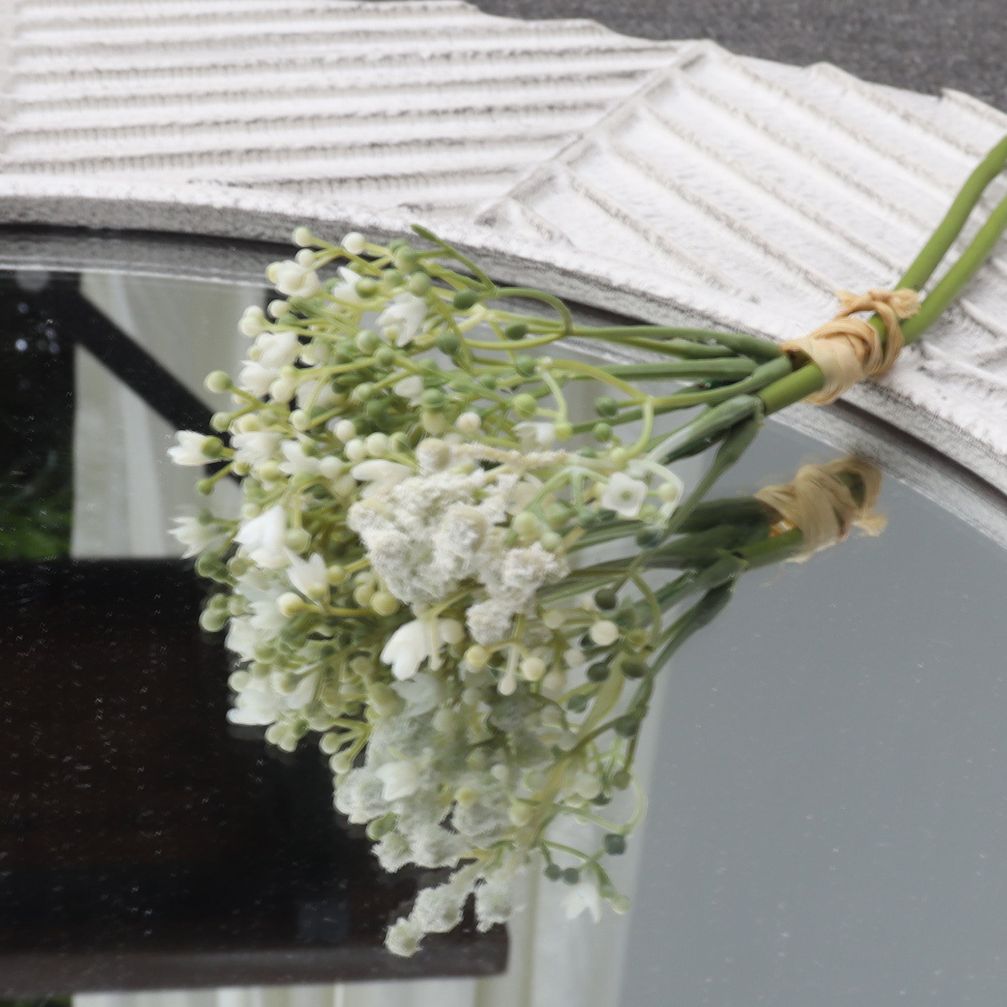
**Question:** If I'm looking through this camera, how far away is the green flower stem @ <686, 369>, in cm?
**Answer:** The green flower stem @ <686, 369> sits about 47.3cm away.

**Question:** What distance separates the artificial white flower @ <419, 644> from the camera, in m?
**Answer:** I'd estimate 0.421m.

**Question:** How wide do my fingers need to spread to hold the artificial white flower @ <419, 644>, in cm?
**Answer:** The artificial white flower @ <419, 644>: about 1.2cm.

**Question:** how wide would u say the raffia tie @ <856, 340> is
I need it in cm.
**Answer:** Roughly 2.5cm.

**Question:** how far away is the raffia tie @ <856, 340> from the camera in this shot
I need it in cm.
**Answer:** Somewhere near 52.9cm.

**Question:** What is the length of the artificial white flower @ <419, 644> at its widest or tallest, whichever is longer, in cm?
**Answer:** Roughly 1.8cm.

